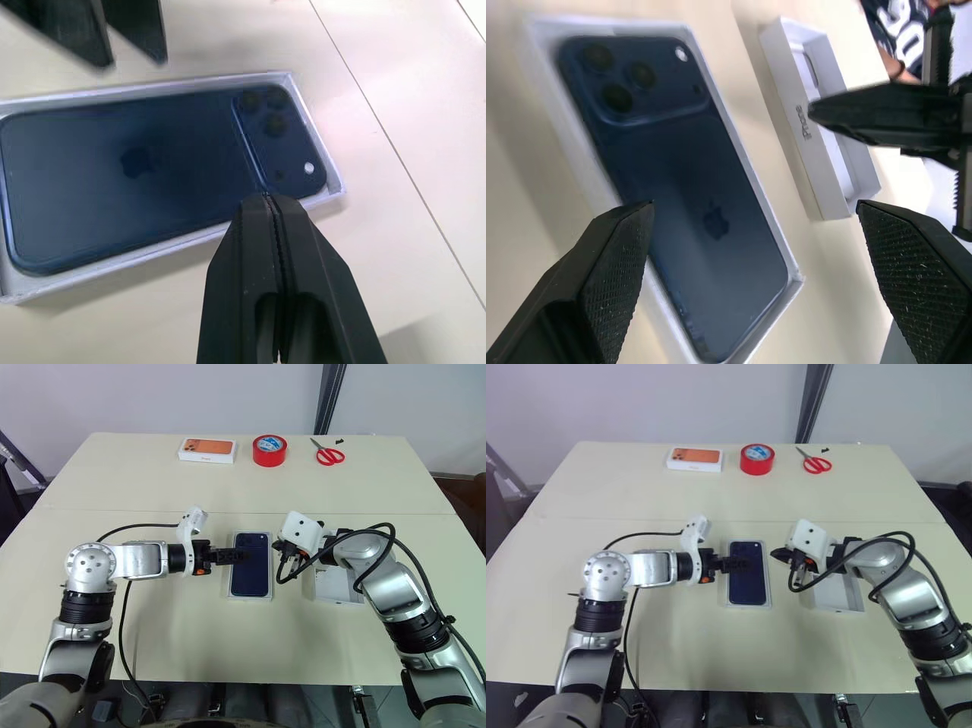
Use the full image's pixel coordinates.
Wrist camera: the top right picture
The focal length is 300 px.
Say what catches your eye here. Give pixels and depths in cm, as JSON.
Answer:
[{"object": "shallow white cardboard tray", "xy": [791, 272], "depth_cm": 18.5}, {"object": "dark navy-blue smartphone", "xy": [690, 220], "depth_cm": 14.1}]

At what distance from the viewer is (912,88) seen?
14.5cm

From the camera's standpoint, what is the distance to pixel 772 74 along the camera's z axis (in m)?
0.280

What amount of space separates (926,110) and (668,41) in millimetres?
138

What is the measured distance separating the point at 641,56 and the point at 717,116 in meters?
0.053

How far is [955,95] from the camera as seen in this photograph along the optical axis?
0.469ft

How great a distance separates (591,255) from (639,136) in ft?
0.258

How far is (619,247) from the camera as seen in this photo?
0.073 m

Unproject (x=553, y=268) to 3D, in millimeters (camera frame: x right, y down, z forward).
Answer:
(-38, 18, 63)

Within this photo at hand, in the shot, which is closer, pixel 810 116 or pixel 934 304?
pixel 934 304

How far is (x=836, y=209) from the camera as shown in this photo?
272mm

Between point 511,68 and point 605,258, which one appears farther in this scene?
point 511,68

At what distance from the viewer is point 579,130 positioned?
0.120 meters

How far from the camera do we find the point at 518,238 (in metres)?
0.112

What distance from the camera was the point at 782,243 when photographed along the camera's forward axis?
0.188m

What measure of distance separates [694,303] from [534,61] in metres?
0.121

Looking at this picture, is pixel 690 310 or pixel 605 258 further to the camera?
pixel 690 310

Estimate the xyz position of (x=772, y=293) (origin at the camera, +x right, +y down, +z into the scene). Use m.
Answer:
(0.024, 0.062, 0.167)
